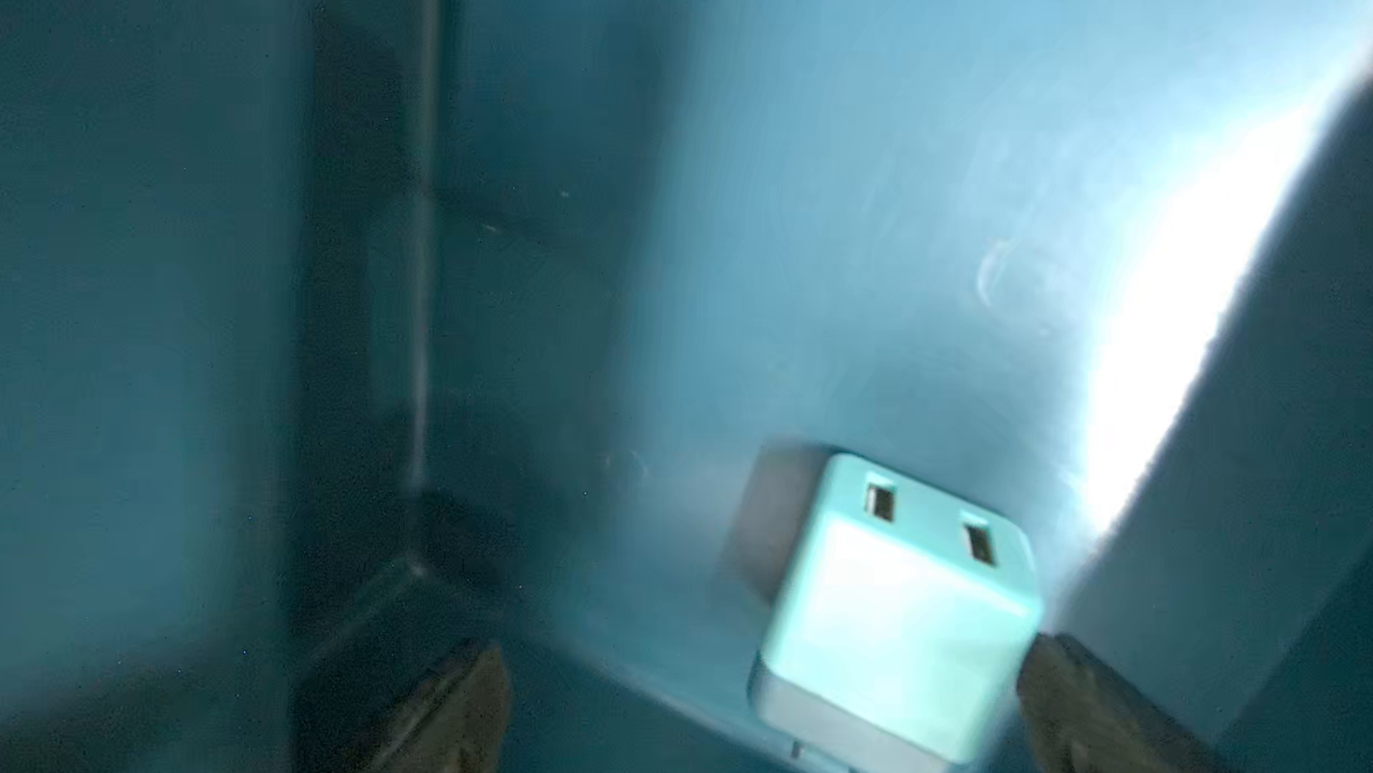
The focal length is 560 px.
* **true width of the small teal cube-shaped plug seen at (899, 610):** 0.04 m
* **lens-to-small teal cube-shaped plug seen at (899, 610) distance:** 0.09 m
